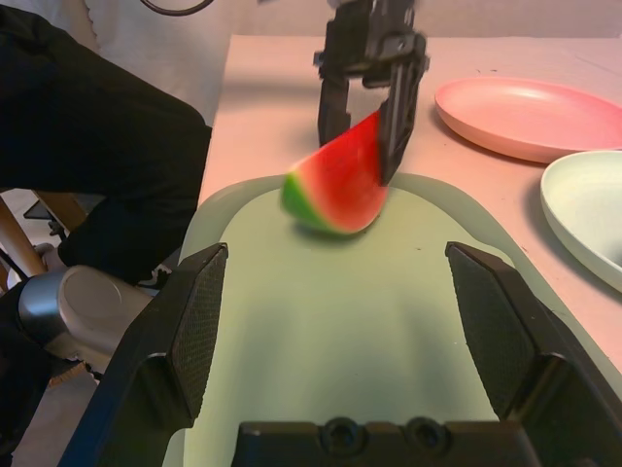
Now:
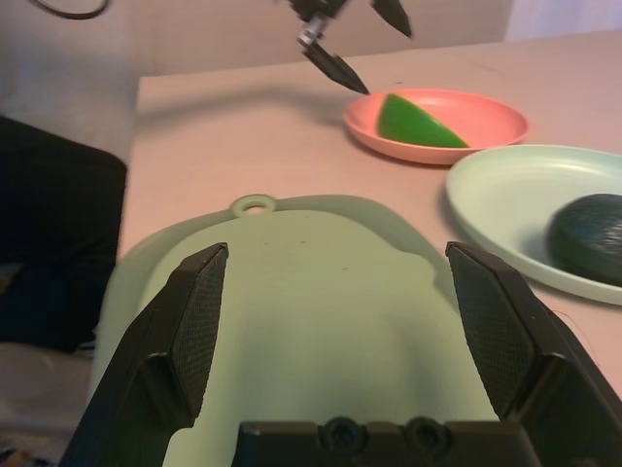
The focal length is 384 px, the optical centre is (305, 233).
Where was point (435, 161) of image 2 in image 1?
[529, 157]
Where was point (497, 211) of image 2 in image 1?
[591, 219]
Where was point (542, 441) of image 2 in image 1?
on the gripper
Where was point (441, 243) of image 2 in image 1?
[524, 242]
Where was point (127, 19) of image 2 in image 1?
out of view
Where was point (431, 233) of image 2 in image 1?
[513, 228]
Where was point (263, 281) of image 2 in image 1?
[336, 247]
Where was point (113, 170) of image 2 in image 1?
[194, 122]
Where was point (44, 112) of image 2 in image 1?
[136, 60]
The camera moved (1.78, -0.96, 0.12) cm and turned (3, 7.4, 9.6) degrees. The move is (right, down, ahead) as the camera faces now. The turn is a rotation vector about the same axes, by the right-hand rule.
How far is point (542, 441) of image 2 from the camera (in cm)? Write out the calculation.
In image 1: it moves with the camera, so can't triangulate
Depth ≈ 8.1 cm
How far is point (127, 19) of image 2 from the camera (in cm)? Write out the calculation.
In image 1: out of view, so can't triangulate
Depth ≈ 77.3 cm
